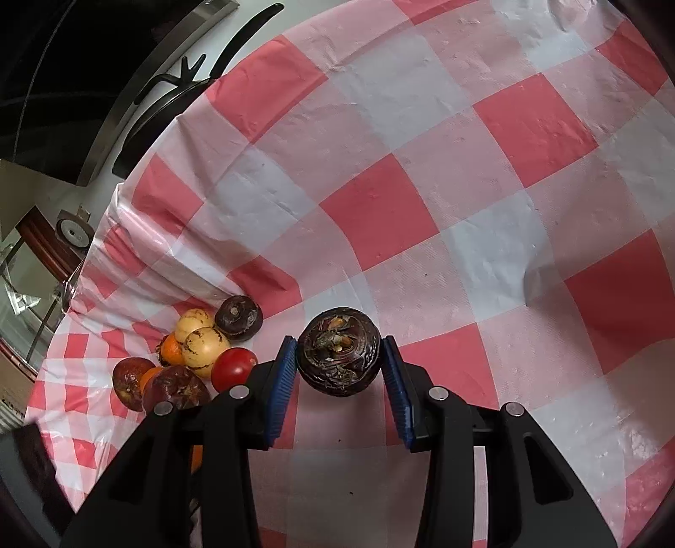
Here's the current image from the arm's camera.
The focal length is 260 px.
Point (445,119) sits 11.3 centimetres from the camera.
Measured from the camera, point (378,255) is 16.3 centimetres away.
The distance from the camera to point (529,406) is 8.2 centimetres.
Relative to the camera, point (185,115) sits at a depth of 11.5 centimetres.
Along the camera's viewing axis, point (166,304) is 24.9 centimetres out.
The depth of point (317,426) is 13.2 centimetres.
